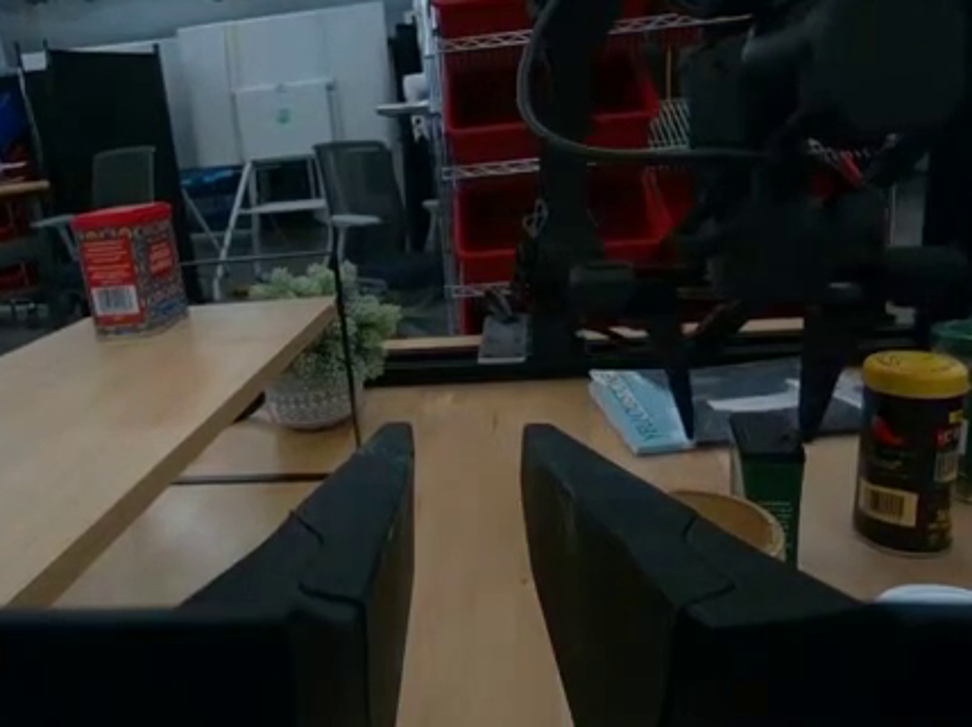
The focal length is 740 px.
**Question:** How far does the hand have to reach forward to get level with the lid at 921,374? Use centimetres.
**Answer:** 25.9 cm from the fingertips.

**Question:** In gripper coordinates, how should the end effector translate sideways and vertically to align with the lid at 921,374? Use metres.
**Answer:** It's 0.259 m to the right and 0.096 m down.

